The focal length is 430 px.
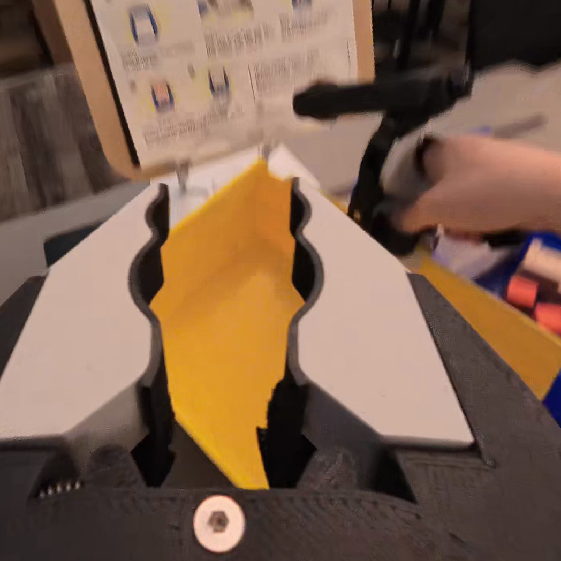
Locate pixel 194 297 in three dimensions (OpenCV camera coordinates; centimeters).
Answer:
(-9.6, 1.4, 46.8)

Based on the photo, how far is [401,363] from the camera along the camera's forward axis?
3.12 inches

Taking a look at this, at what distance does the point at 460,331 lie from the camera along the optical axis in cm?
8.7

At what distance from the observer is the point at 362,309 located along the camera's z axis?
88mm

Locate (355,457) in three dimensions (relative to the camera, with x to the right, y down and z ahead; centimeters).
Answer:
(1.1, 2.6, 7.3)

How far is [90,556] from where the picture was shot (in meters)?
0.050

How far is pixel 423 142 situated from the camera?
1.067ft

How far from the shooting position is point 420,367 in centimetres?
7.9

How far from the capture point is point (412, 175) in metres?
0.328

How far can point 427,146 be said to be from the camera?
319mm

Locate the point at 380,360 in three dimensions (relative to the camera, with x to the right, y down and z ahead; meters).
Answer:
(0.017, 0.013, 0.079)

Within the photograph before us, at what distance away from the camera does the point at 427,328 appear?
3.38 inches
